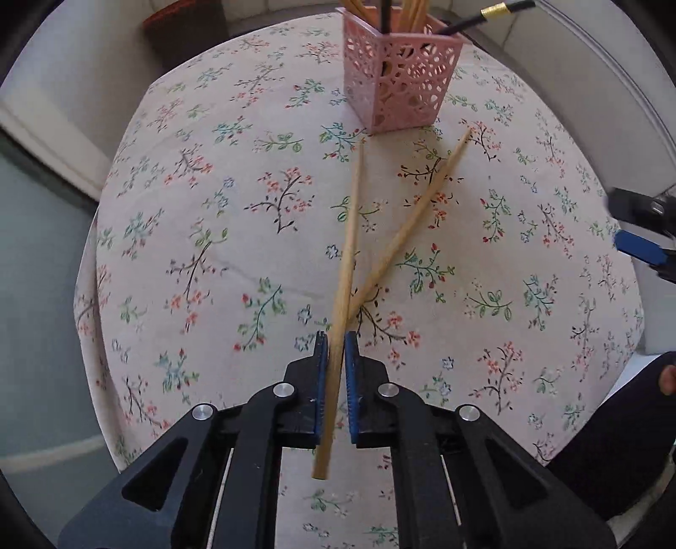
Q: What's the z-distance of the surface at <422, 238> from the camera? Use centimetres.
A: Close to 18.3 centimetres.
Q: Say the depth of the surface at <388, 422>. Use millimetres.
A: About 68 millimetres.
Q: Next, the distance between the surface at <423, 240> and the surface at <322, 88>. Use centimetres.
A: That's roughly 19.0 centimetres.
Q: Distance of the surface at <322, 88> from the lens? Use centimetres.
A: It's roughly 21.9 centimetres from the lens.
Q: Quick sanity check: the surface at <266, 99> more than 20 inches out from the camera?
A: no
